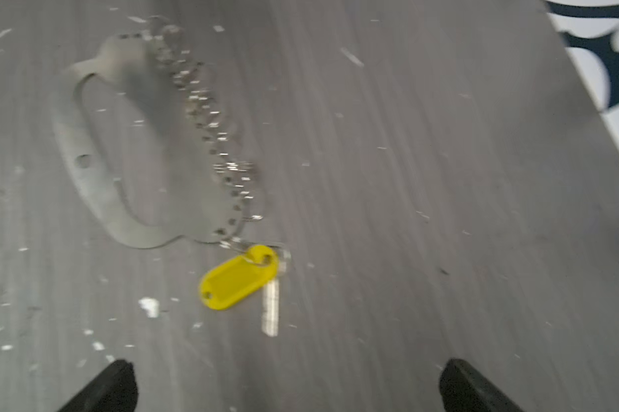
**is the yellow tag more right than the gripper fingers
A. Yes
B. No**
B

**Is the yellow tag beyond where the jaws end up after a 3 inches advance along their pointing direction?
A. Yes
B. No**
A

